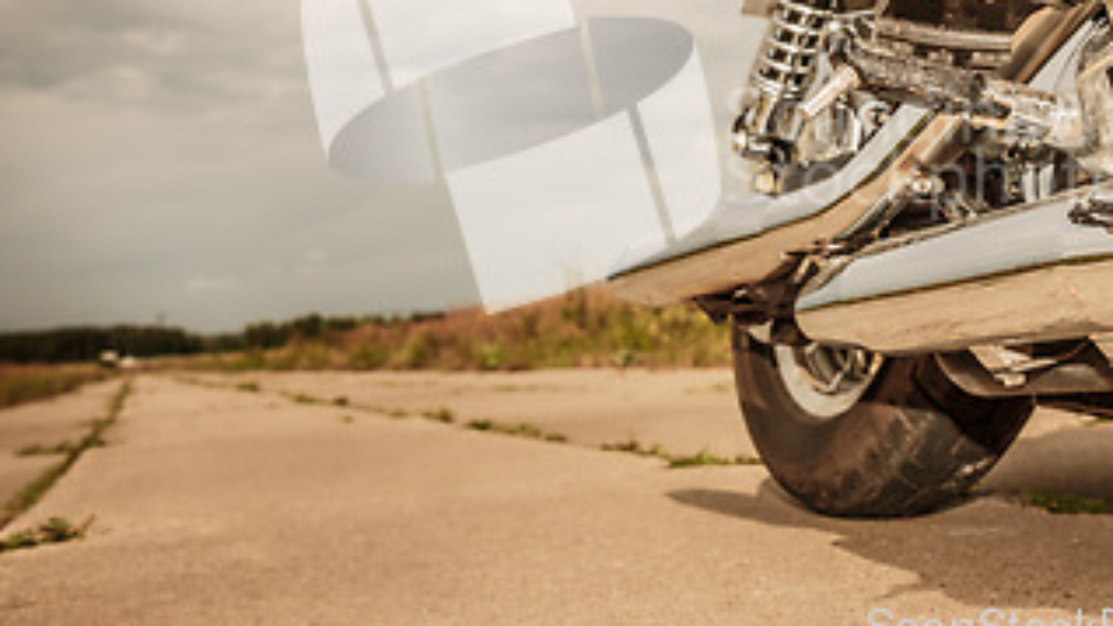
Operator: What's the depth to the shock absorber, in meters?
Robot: 1.43
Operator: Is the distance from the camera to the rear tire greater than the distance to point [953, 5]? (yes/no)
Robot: yes
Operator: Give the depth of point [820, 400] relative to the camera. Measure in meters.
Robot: 1.58
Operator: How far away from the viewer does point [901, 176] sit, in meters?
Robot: 1.19
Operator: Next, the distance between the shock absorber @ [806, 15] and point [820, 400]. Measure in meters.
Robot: 0.43
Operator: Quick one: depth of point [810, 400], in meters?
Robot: 1.59
